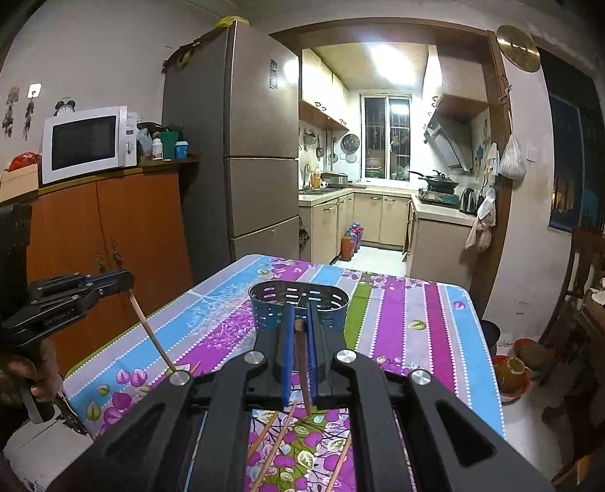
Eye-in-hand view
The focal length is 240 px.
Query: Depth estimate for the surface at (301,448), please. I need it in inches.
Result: Approximately 9.2 inches
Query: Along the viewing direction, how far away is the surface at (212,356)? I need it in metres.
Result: Approximately 0.400 metres
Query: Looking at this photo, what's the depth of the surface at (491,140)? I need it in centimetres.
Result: Approximately 116.1 centimetres
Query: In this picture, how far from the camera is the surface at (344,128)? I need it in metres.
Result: Approximately 3.117 metres
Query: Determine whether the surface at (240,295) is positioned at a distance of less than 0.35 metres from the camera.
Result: No
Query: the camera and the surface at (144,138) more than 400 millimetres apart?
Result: Yes
